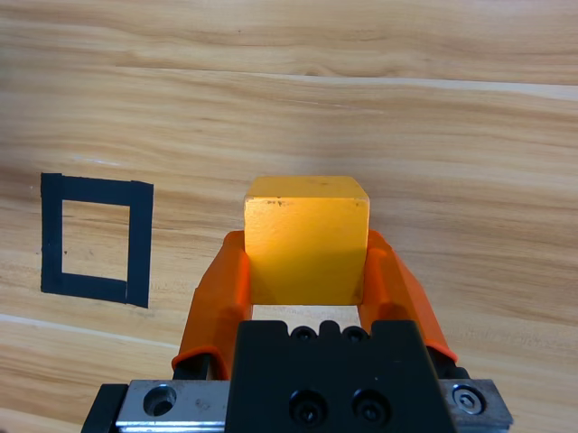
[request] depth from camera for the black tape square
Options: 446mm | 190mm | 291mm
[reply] 291mm
